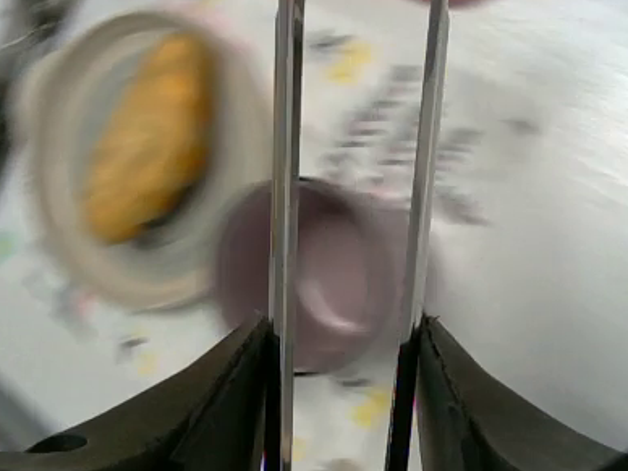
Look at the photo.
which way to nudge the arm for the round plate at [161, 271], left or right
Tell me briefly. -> Left, I think.
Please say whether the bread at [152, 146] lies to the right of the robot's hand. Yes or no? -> no
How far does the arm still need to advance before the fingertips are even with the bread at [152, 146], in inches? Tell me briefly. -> 7.5 inches along the approach axis.
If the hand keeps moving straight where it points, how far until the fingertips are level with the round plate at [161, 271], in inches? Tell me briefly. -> Approx. 6.7 inches.
